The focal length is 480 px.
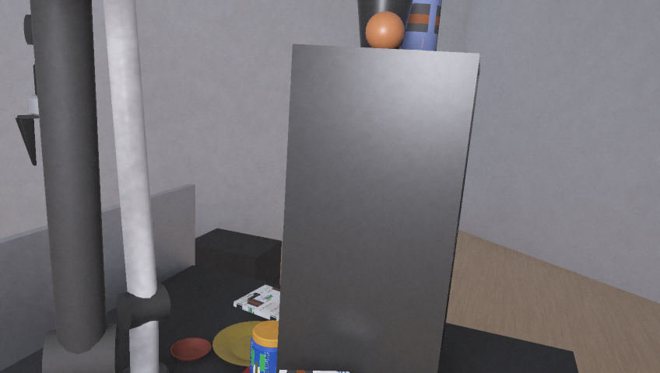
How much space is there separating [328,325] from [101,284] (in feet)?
1.05

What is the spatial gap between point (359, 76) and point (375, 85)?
0.02 m

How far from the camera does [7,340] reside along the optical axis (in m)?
0.88

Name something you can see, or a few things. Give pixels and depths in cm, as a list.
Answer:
- ball (384, 30): 64.4 cm
- bowl (191, 349): 97.3 cm

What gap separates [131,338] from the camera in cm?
80.4

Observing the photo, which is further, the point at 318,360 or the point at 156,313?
the point at 156,313

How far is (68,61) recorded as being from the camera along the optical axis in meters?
0.54

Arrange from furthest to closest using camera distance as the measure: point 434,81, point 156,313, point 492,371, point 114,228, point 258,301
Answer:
point 258,301, point 114,228, point 492,371, point 156,313, point 434,81

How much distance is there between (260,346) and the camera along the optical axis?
2.684ft

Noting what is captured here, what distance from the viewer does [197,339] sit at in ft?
3.25

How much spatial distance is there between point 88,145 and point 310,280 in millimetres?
349

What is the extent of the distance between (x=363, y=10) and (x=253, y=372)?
635mm

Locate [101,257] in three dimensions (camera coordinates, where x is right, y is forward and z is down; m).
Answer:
(-0.302, 0.633, 0.094)

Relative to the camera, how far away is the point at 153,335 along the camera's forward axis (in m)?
0.81

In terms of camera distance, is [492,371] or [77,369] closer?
[77,369]

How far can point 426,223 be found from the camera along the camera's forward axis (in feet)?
2.10

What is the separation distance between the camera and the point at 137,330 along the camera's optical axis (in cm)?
79.6

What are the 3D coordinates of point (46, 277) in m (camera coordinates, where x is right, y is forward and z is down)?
(-0.554, 0.935, 0.177)
